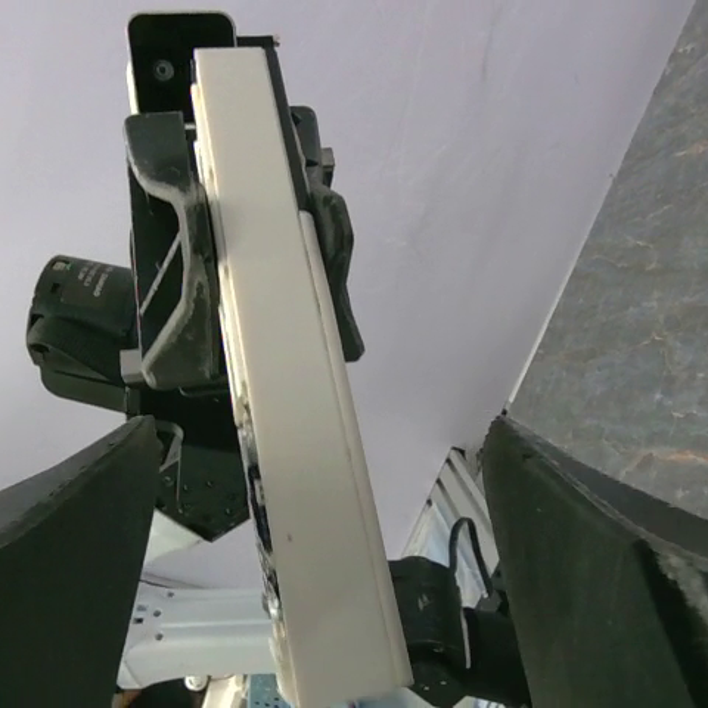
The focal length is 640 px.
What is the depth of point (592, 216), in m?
0.66
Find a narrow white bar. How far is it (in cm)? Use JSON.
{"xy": [341, 655], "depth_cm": 11.1}
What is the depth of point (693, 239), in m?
0.48
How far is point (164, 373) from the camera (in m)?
0.19
